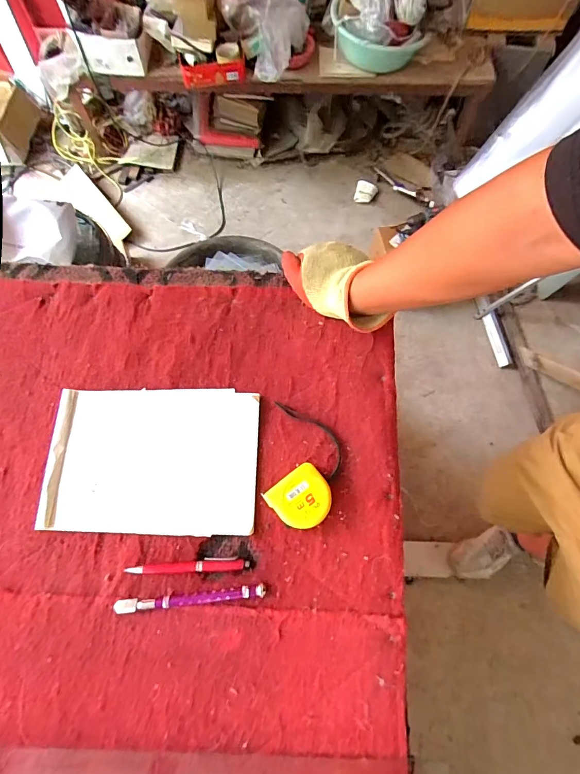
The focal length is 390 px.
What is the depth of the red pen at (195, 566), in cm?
45.0
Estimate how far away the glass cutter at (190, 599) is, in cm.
43.7
